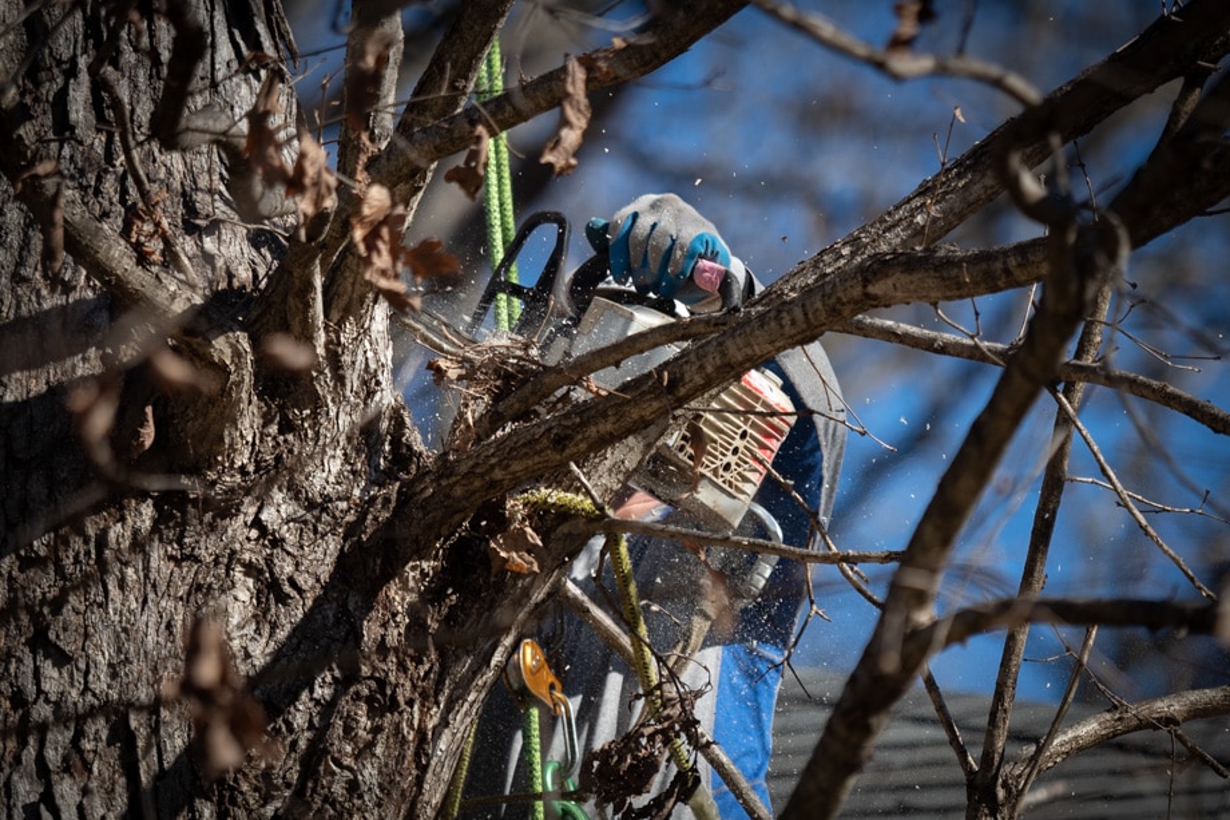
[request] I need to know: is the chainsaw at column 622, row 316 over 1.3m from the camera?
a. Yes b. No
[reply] a
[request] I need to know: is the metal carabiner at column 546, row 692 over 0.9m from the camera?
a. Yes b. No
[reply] a
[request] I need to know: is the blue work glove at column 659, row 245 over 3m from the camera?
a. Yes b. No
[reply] b
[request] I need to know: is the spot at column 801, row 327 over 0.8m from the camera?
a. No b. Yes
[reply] b
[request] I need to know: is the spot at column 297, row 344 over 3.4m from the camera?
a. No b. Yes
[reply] a
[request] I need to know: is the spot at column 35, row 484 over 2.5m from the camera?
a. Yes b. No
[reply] b
